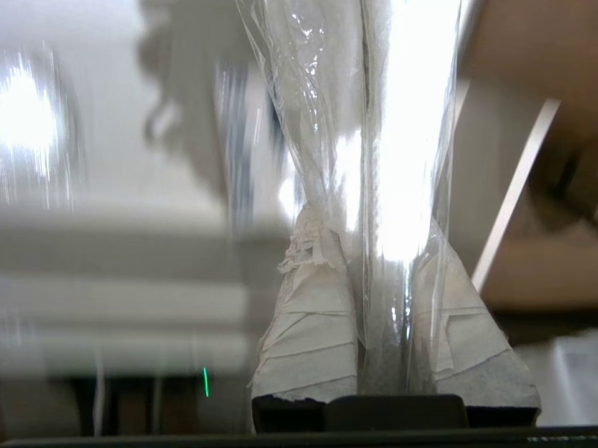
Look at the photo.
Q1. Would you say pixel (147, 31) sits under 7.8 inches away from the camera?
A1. No.

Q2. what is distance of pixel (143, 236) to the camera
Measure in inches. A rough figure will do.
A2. 20 inches.

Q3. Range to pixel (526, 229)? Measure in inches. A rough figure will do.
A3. 43 inches.

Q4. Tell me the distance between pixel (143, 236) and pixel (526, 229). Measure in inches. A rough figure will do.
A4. 40 inches.

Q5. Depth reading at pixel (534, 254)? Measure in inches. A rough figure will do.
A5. 43 inches.

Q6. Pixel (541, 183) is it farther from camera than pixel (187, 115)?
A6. Yes.

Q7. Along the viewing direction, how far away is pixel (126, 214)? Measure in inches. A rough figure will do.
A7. 20 inches.

